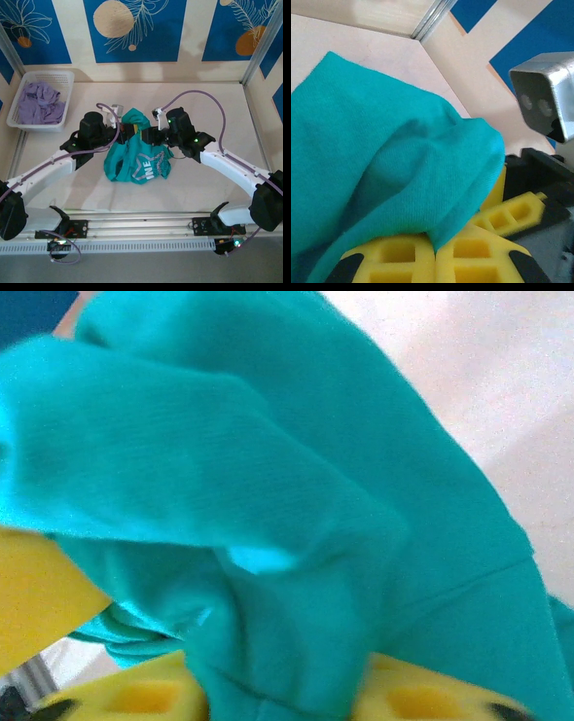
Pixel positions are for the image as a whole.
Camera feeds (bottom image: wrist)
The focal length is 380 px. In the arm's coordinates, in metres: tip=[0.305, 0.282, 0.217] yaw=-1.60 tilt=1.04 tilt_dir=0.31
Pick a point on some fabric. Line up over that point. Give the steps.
Fabric: pixel (287, 583)
Spot straight below the gripper: (281, 661)
Error right in the image: about 0.019 m
Error up in the image: about 0.008 m
Image right, in the arm's axes = (cos(yaw), sin(yaw)) = (cos(-1.60), sin(-1.60)) = (-0.029, -1.000)
Image up, in the arm's axes = (-sin(yaw), cos(yaw)) = (1.000, -0.029)
Move = error right * image right + error up * image up = 0.019 * (-0.029, -1.000) + 0.008 * (1.000, -0.029) = (0.007, -0.019) m
Target = tip + move = (0.305, 0.282) + (0.007, -0.019) = (0.312, 0.263) m
Length of the move = sqrt(0.007^2 + (-0.019)^2) = 0.02025 m
Lined up already (within 0.02 m)? 0.02025 >= 0.02, so no
